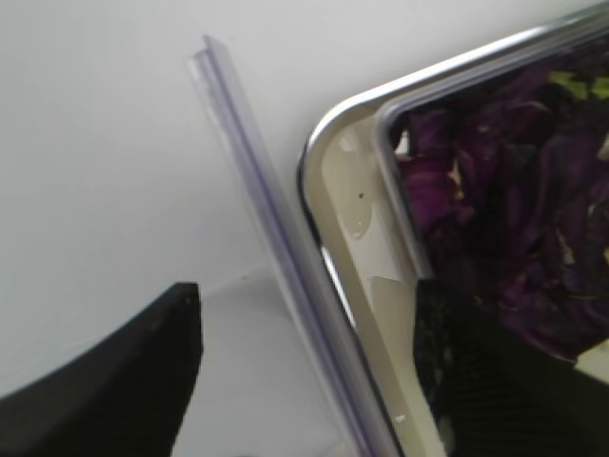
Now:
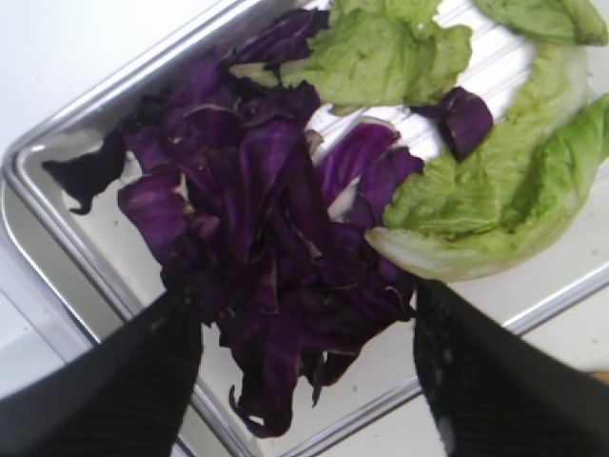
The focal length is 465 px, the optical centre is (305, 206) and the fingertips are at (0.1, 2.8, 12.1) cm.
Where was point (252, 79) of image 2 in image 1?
[564, 87]
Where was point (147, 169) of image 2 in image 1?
[421, 150]
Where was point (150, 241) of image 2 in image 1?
[417, 218]
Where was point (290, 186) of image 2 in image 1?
[579, 192]
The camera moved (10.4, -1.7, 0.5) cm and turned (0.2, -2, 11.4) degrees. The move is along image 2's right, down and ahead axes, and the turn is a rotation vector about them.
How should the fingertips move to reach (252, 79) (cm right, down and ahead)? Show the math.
In image 1: (564, 87)
Lens distortion: small
Without the rotation = (564, 87) rotated by (-0.2, 2, -11.4) degrees = (556, 35)
Disparity in x = 556 − 252 = 304 px
Pixels from centre = 556 − 305 = 251 px
Depth = (focal length × move right − pixels from centre × move ahead) ÷ disparity = (465 × 10.4 − 251 × 0.5) ÷ 304 = (4836 − 125.5) ÷ 304 = 4710.5 ÷ 304 = 15.5 cm
Right of the camera = (x − centre x) × depth ÷ focal length = (252 − 305) × 15.5 ÷ 465 = -1.8 cm
Down from the camera = (y − centre y) × depth ÷ focal length = (79 − 206) × 15.5 ÷ 465 = -4.2 cm
Offset = (right, down, depth) − fingertips = (-1.8, -4.2, 15.5) − (0.1, 2.8, 12.1) = (-1.9, -7.0, 3.4) cm
Between the fingers? no
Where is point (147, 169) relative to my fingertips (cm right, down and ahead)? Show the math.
In image 1: (421, 150)
Lens distortion: small
Without the rotation = (421, 150) rotated by (-0.2, 2, -11.4) degrees = (425, 128)
Disparity in x = 425 − 147 = 278 px
Pixels from centre = 425 − 305 = 120 px
Depth = (focal length × move right − pixels from centre × move ahead) ÷ disparity = (465 × 10.4 − 120 × 0.5) ÷ 278 = (4836 − 60) ÷ 278 = 4776 ÷ 278 = 17.2 cm
Right of the camera = (x − centre x) × depth ÷ focal length = (147 − 305) × 17.2 ÷ 465 = -5.8 cm
Down from the camera = (y − centre y) × depth ÷ focal length = (169 − 206) × 17.2 ÷ 465 = -1.4 cm
Offset = (right, down, depth) − fingertips = (-5.8, -1.4, 17.2) − (0.1, 2.8, 12.1) = (-5.9, -4.2, 5.1) cm
Between the fingers? no
